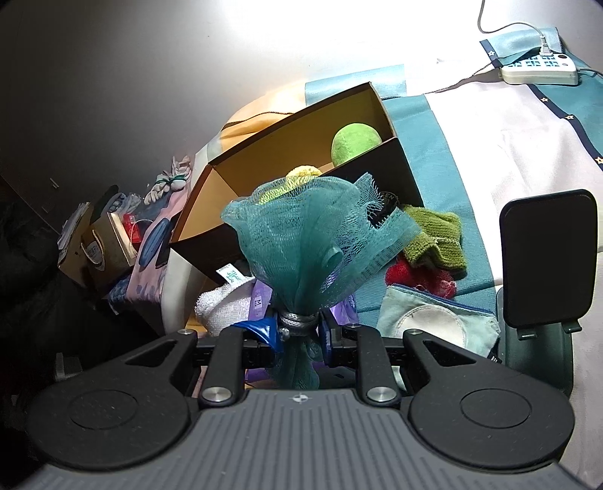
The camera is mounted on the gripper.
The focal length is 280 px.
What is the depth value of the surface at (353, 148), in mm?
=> 352
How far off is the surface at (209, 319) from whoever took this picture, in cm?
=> 28.0
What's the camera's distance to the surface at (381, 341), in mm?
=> 84
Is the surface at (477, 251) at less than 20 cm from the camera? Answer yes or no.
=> No.
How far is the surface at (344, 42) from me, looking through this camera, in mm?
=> 497
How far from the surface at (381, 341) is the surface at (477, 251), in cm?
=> 21.7
